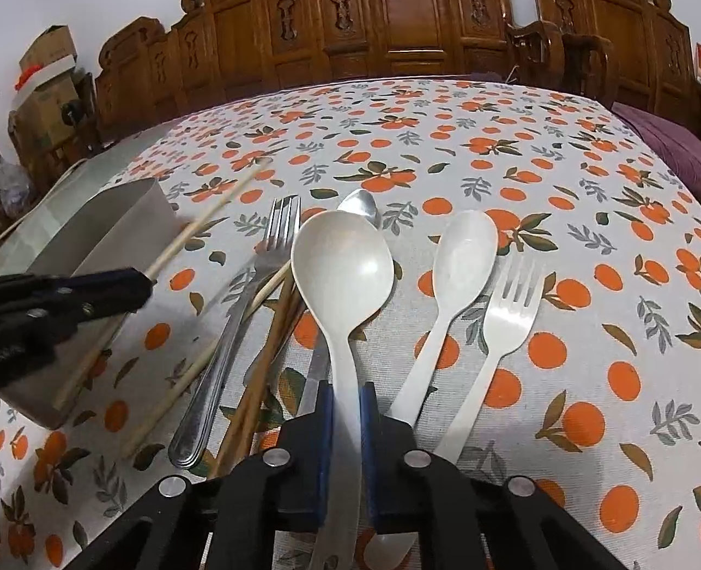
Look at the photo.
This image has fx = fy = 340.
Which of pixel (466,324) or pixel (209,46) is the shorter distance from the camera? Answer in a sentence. That would be pixel (466,324).
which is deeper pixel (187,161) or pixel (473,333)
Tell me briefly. pixel (187,161)
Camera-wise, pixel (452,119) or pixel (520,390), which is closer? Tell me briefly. Looks like pixel (520,390).
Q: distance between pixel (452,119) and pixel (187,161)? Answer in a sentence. The distance is about 34.9 centimeters.
